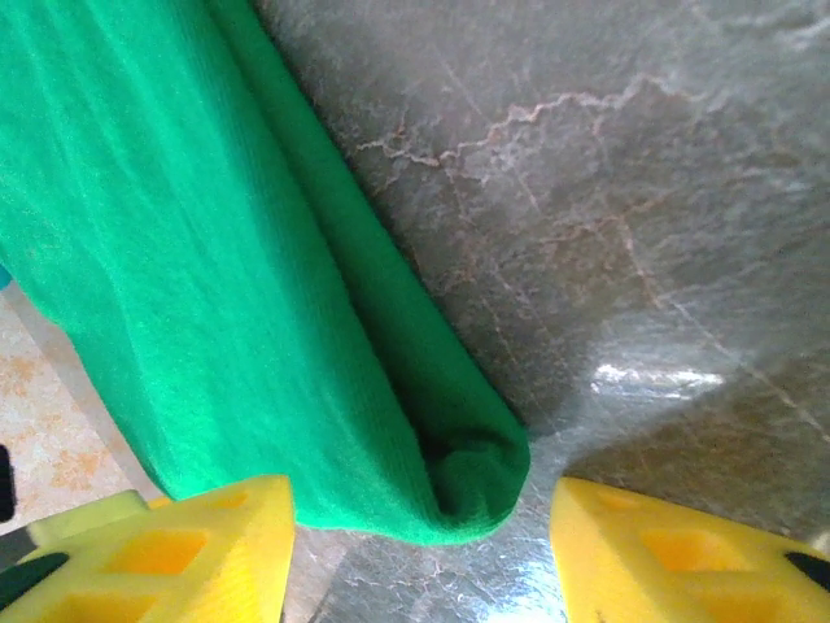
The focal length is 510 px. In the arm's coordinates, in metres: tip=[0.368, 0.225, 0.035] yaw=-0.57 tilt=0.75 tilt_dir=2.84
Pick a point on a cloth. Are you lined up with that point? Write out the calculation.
Cloth: pixel (188, 223)
Going straight down, the gripper lands at: (422, 498)
Offset right in the image ≈ -0.061 m
Offset up in the image ≈ 0.036 m
Image right, in the arm's axes = (cos(yaw), sin(yaw)) = (cos(-0.57), sin(-0.57)) = (0.842, -0.540)
Image up, in the arm's axes = (-sin(yaw), cos(yaw)) = (0.540, 0.842)
Move = offset right × image right + offset up × image up = -0.061 × (0.842, -0.540) + 0.036 × (0.540, 0.842) = (-0.032, 0.063) m
Goal = tip + move = (0.368, 0.225) + (-0.032, 0.063) = (0.336, 0.288) m
Distance to move = √((-0.032)² + 0.063²) = 0.071 m
Lined up (within 0.02 m)? 0.071 ≥ 0.02, so no
